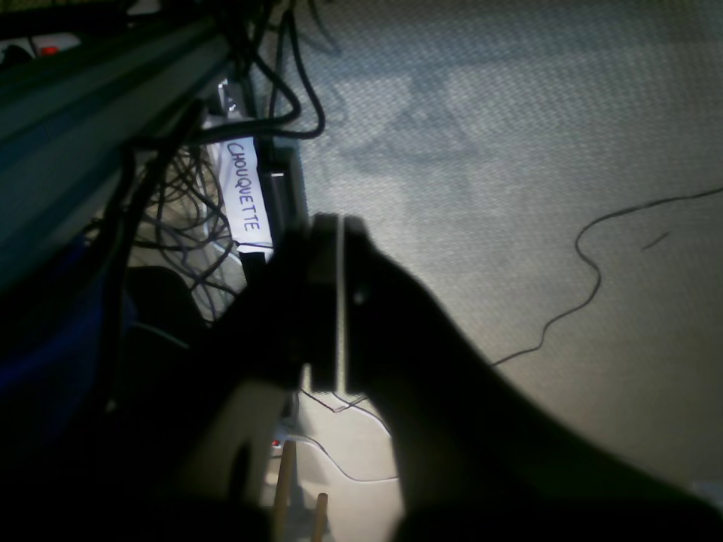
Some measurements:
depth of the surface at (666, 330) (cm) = 84.3
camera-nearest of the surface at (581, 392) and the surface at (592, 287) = surface at (592, 287)
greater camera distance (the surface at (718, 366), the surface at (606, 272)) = surface at (718, 366)
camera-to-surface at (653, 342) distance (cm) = 86.1
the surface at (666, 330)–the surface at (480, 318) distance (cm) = 36.9
